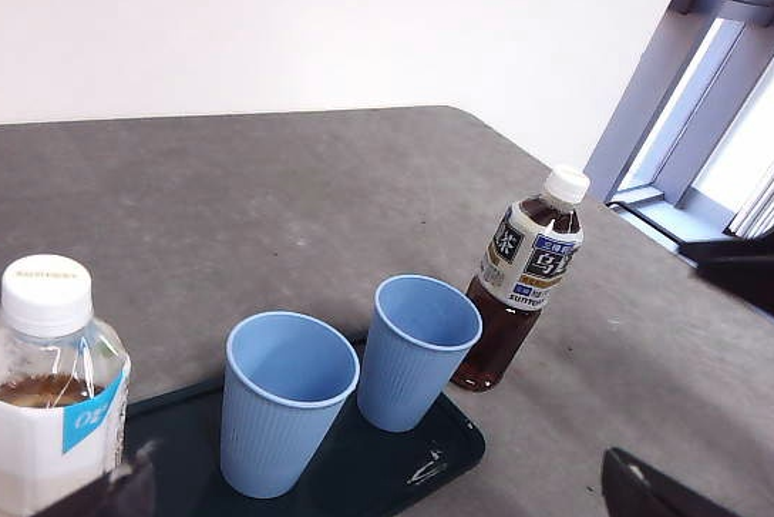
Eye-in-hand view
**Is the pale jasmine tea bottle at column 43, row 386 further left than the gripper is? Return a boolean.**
true

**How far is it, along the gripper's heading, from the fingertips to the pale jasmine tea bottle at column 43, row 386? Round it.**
12 cm

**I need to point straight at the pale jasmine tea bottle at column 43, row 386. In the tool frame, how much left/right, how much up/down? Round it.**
left: 13 cm / down: 4 cm

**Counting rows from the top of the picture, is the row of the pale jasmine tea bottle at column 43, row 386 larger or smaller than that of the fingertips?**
smaller

